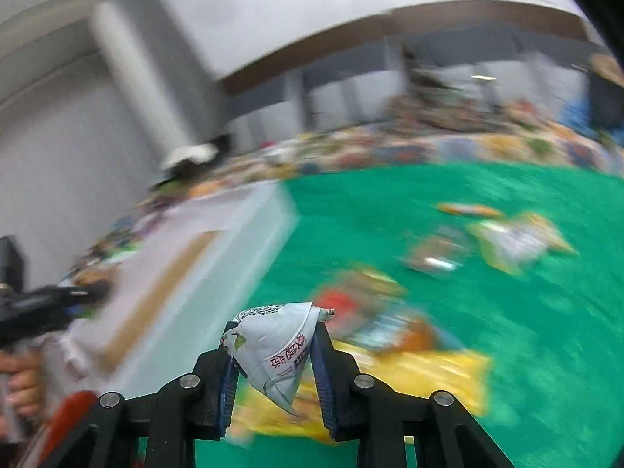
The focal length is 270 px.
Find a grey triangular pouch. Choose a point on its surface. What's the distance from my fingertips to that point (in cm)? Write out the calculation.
Where the fingertips would meet: at (275, 335), depth ≈ 12.9 cm
Grey triangular pouch: at (276, 347), depth ≈ 10.3 cm
Ahead = object depth − fingertip depth = 10.3 − 12.9 = -2.6 cm
Right of the fingertips ≈ 0.0 cm
Down from the fingertips ≈ -0.2 cm
Straight-line distance = √(ahead² + right² + down²) = √((-2.6)² + 0.0² + (-0.2)²) = 2.6 cm
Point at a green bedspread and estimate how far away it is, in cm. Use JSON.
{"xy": [494, 321], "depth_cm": 22.7}
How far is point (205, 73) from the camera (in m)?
1.64
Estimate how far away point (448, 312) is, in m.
0.27
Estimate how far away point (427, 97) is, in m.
0.91
